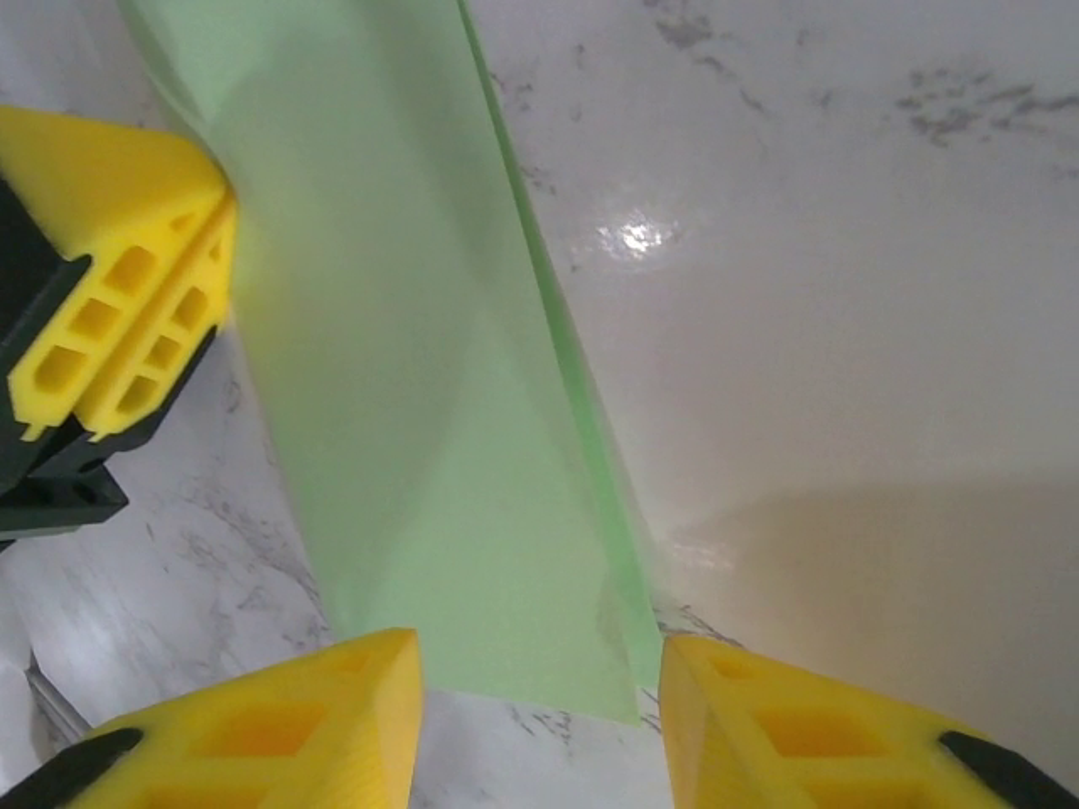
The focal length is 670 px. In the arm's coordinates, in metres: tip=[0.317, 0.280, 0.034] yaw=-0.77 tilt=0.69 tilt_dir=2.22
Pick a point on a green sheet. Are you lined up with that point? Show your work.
Green sheet: at (410, 341)
Where the gripper would land if it went straight down: (627, 595)
Offset right in the image ≈ -0.048 m
Offset up in the image ≈ 0.036 m
Image right, in the arm's axes = (cos(yaw), sin(yaw)) = (cos(-0.77), sin(-0.77)) = (0.718, -0.696)
Image up, in the arm's axes = (-sin(yaw), cos(yaw)) = (0.696, 0.718)
Move = offset right * image right + offset up * image up = -0.048 * (0.718, -0.696) + 0.036 * (0.696, 0.718) = (-0.009, 0.059) m
Target = tip + move = (0.317, 0.280) + (-0.009, 0.059) = (0.308, 0.339) m
Distance to move = sqrt((-0.009)^2 + 0.059^2) = 0.060 m
Lined up (within 0.02 m)? 0.060 >= 0.02, so no
